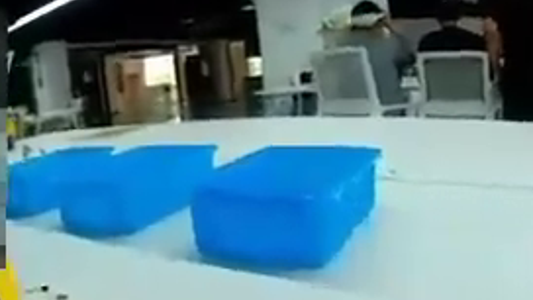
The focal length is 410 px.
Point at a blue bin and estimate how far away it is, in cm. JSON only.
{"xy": [145, 183], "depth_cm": 39.2}
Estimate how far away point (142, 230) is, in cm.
38.6
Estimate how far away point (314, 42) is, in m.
4.76
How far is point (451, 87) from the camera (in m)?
2.10
